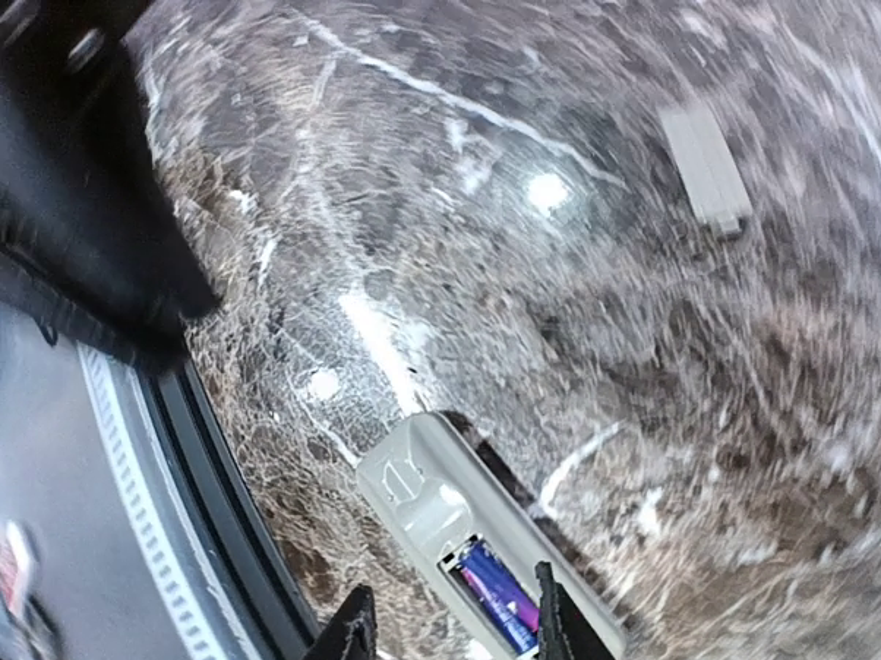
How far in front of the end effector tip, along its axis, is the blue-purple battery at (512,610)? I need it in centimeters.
5.2 centimeters
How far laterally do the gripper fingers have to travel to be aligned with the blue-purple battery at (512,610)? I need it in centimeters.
2.2 centimeters right
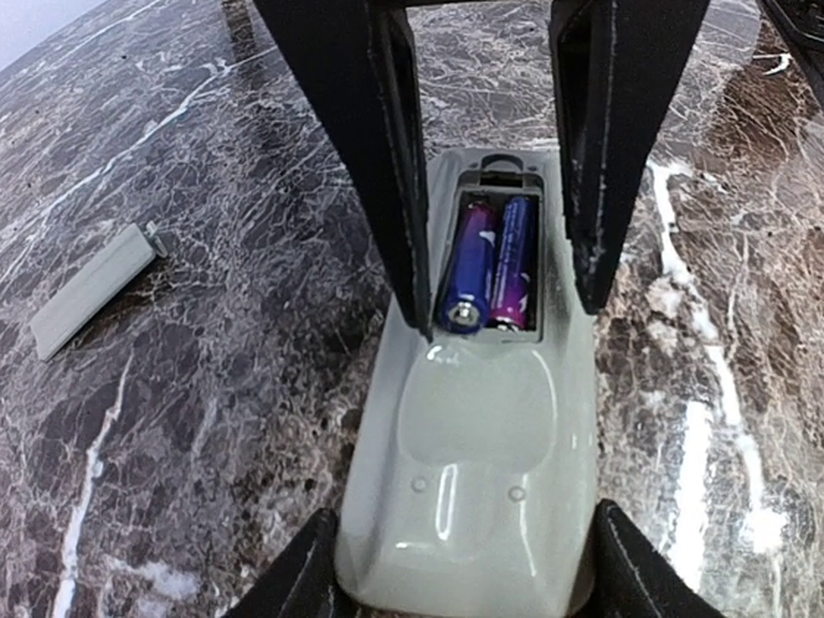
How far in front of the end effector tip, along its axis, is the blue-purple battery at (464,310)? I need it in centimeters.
3.1 centimeters
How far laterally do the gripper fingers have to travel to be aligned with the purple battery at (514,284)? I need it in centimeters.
1.1 centimeters right
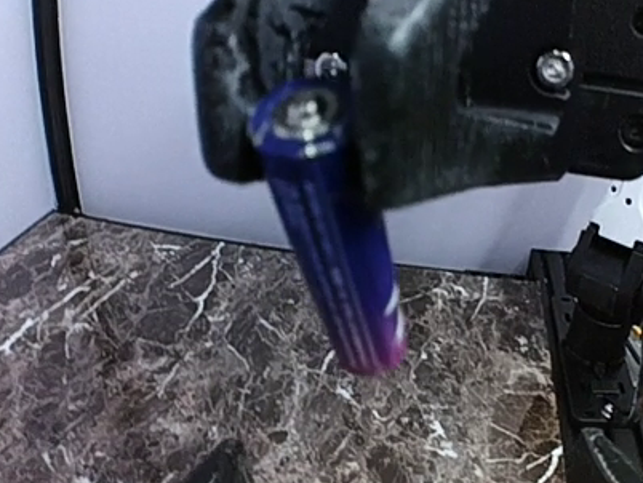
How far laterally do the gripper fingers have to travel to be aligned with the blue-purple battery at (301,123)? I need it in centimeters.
1.0 centimeters left
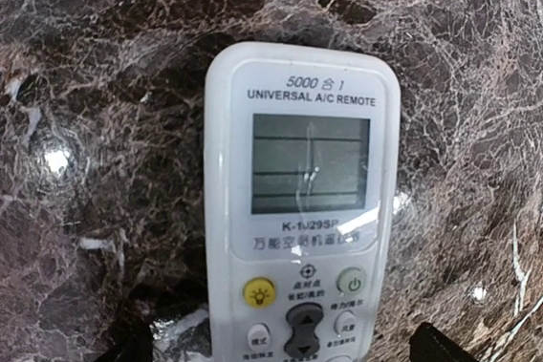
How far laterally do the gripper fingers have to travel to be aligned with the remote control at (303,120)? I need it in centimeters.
0.4 centimeters right
